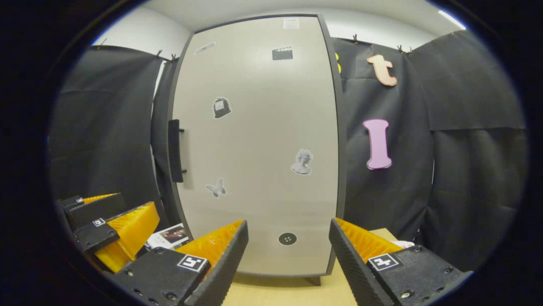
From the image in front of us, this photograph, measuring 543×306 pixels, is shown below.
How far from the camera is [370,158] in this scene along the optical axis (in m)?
0.676

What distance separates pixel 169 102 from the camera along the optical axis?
326 mm

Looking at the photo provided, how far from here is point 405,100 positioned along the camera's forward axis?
60.4 cm

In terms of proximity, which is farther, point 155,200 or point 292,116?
point 155,200

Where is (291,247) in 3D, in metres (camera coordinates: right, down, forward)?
(0.041, 0.243, 0.305)

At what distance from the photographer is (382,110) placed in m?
0.655

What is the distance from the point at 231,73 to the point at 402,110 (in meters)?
0.839

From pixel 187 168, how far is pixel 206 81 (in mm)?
222

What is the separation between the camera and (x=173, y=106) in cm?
32.4

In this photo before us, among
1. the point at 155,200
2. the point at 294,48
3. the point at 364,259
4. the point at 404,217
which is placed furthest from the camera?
the point at 155,200

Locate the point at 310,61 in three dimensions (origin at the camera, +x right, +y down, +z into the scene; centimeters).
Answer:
(7.3, -21.3, 27.2)

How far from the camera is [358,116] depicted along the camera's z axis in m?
0.698

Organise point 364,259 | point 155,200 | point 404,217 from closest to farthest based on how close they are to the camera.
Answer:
point 364,259 → point 404,217 → point 155,200

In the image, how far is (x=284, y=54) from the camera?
279mm

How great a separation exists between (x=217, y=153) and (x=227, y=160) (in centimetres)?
2.7

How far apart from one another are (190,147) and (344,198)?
1.128 feet

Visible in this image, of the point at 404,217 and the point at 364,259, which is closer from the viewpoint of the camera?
the point at 364,259

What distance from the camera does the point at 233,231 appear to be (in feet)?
0.413

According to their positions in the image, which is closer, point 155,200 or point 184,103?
point 184,103

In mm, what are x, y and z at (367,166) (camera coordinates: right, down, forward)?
(464, 70, 680)

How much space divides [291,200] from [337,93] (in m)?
0.251

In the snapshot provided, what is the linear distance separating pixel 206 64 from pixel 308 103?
26.2 cm

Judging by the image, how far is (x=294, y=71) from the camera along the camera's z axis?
0.915 feet
